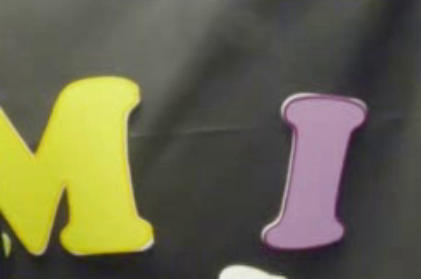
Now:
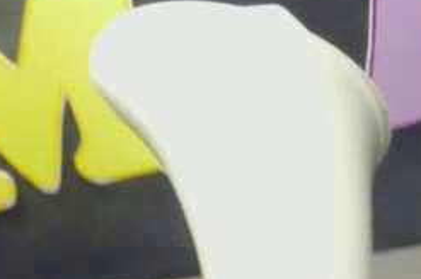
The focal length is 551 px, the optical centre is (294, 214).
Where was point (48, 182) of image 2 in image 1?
[37, 247]
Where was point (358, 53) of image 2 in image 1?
[278, 192]
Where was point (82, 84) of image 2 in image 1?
[79, 180]
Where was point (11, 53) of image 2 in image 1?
[33, 145]
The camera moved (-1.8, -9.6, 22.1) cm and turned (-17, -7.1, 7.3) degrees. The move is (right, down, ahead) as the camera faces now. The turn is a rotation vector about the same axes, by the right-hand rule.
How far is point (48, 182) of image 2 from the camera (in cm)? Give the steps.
Same point in image 1: (37, 247)
Lens distortion: too large to triangulate
Depth: about 62.4 cm
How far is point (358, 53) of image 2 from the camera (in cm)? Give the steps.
Same point in image 1: (278, 192)
Lens distortion: too large to triangulate
Depth: about 63.9 cm
